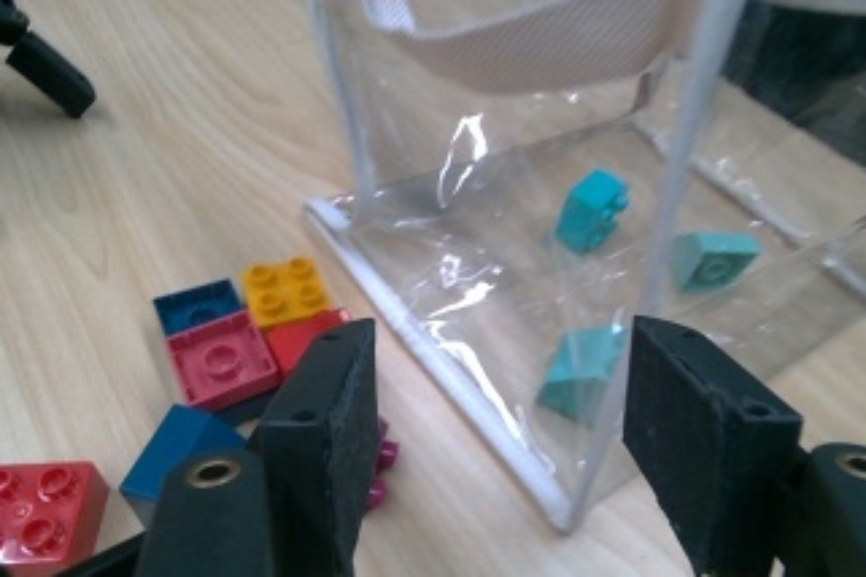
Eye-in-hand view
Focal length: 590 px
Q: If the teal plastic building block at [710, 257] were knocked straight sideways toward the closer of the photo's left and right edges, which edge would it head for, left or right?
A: right
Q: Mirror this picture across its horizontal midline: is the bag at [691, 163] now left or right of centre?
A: right
